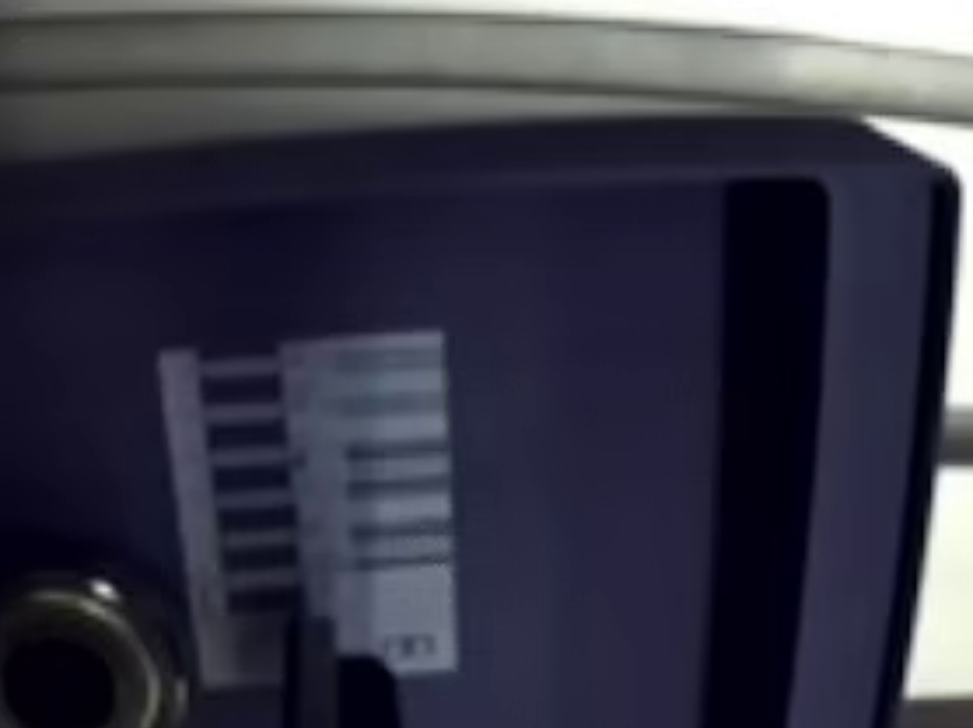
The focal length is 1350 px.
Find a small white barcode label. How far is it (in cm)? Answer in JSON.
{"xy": [309, 425], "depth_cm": 17.0}
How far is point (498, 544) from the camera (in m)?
0.178
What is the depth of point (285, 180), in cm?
14.3
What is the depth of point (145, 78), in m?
0.159
